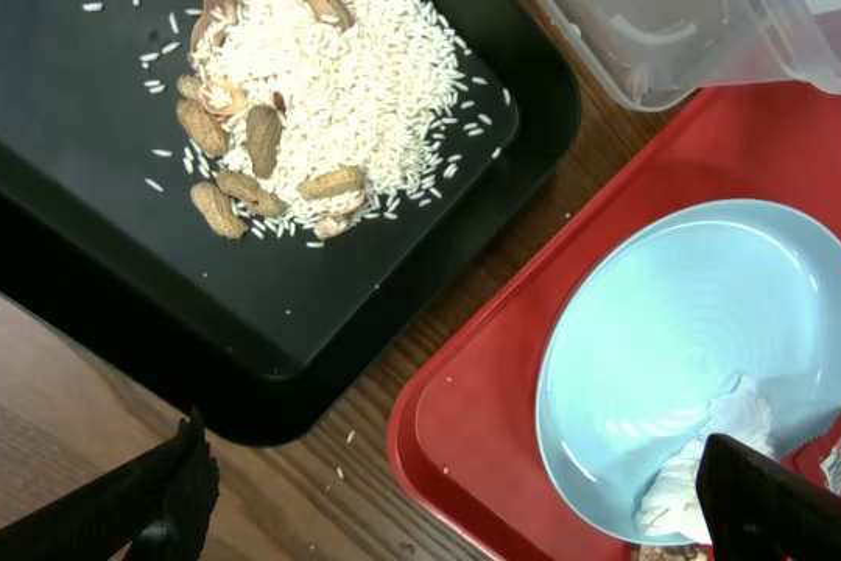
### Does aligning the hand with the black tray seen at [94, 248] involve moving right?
no

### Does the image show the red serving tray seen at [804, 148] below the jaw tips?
No.

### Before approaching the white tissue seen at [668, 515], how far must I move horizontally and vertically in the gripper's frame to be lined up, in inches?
In the tool frame, pointing the fingers straight at the white tissue seen at [668, 515] calls for a shift of 4.3 in to the right and 5.8 in down.

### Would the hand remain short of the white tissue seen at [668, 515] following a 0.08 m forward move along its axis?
yes

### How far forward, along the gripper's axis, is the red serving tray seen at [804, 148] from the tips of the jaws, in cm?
18.5 cm ahead.

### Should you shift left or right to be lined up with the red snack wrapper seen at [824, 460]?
Right for the red snack wrapper seen at [824, 460].

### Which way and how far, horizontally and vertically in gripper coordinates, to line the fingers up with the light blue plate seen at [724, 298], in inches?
It's 5.4 in to the right and 2.0 in down.

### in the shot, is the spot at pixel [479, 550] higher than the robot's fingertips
No.

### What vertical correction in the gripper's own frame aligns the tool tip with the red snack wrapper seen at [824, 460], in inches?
Move 4.9 in down.

